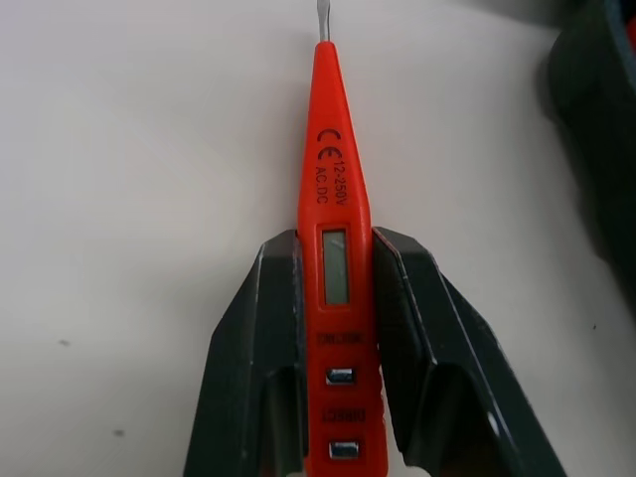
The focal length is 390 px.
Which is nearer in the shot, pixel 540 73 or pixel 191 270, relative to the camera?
pixel 191 270

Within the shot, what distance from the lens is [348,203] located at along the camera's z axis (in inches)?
3.55

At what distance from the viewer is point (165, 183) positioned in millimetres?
112

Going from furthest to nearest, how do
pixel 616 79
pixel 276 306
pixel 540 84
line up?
pixel 540 84, pixel 616 79, pixel 276 306

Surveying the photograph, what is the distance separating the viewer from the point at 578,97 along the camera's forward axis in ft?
0.372

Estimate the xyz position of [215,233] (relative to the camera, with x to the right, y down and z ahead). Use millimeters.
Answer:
(-28, -1, 105)

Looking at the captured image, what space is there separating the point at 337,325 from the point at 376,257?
0.65 inches

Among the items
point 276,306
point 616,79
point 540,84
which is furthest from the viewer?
point 540,84

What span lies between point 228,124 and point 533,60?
10.1 centimetres

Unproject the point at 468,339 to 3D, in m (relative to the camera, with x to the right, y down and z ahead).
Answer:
(0.024, 0.016, 0.061)

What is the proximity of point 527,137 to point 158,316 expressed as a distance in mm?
118

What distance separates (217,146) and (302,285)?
0.058m

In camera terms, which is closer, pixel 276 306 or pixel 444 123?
pixel 276 306

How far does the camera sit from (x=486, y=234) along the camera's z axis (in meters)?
0.105

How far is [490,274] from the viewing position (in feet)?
0.331

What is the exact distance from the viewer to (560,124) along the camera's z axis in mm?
121

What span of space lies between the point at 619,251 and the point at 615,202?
0.014 metres

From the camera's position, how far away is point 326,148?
97 mm

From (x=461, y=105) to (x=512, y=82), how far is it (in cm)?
2.1

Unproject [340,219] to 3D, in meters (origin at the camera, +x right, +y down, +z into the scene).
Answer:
(0.005, -0.004, 0.089)

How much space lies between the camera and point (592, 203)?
113 millimetres

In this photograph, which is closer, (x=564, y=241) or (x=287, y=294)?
(x=287, y=294)

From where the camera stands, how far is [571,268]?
0.105 metres
